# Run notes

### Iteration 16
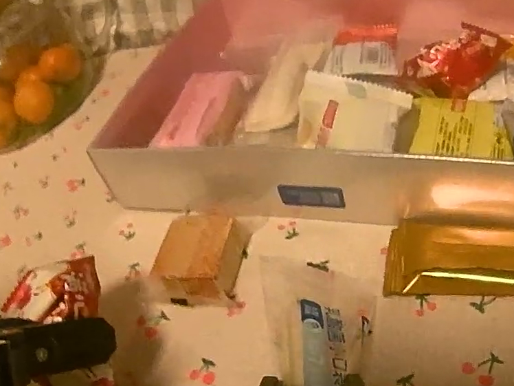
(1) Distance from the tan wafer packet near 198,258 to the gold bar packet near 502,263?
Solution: Roughly 13.5 cm

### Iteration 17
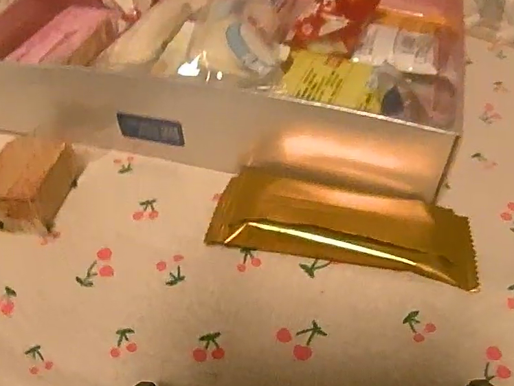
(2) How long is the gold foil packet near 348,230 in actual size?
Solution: Roughly 10.6 cm
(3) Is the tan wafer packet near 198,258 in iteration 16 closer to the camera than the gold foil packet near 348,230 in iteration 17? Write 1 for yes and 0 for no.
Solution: 0
